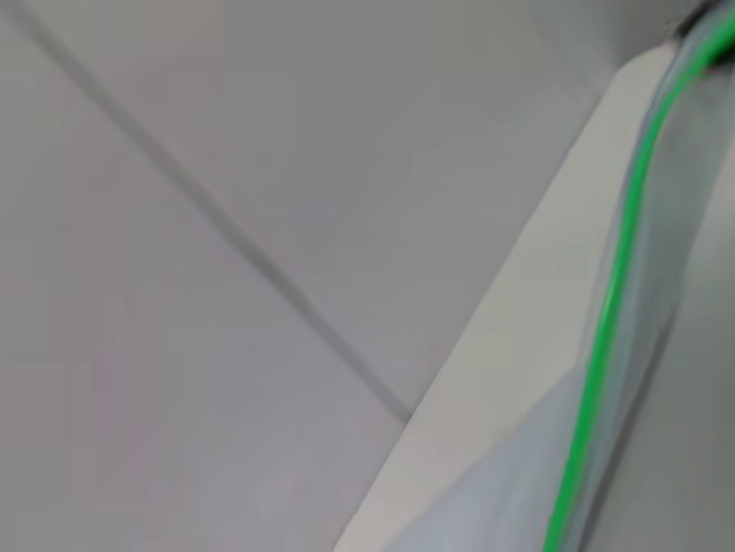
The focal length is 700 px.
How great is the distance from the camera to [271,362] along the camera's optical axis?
42.6 centimetres

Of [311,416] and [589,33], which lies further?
[589,33]

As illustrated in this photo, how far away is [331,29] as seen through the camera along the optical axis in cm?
48.9

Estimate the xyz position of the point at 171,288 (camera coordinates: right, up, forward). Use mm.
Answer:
(-103, -5, 386)

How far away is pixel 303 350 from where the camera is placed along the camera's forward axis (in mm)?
445

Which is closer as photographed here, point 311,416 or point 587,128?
point 311,416

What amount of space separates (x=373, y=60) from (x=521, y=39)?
18.8cm

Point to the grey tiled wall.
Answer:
(230, 174)

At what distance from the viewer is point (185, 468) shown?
380mm

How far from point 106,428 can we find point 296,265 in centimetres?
15.4

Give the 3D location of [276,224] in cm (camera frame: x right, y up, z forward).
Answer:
(-5.3, 3.4, 44.1)

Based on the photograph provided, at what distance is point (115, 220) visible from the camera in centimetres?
36.6

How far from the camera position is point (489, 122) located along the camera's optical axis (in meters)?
0.594

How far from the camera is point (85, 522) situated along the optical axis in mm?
340

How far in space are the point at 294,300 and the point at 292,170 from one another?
3.33 inches

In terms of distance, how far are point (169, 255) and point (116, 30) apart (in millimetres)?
124

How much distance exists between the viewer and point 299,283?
449mm

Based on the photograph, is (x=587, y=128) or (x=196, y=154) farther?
(x=587, y=128)
